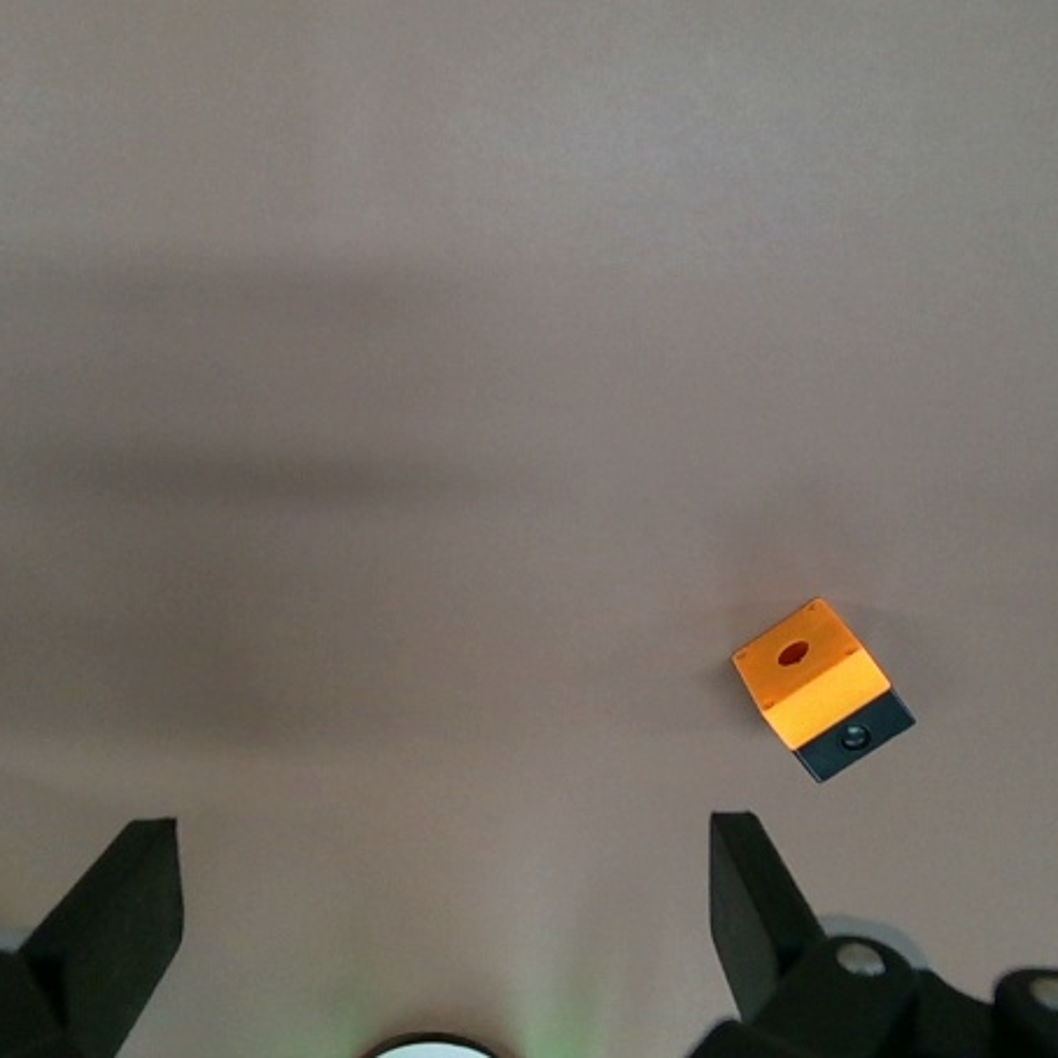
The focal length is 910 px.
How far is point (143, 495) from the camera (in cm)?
56.5
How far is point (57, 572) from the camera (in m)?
0.580
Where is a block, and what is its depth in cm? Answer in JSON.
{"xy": [821, 695], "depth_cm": 53.3}
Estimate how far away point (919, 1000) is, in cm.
9.9
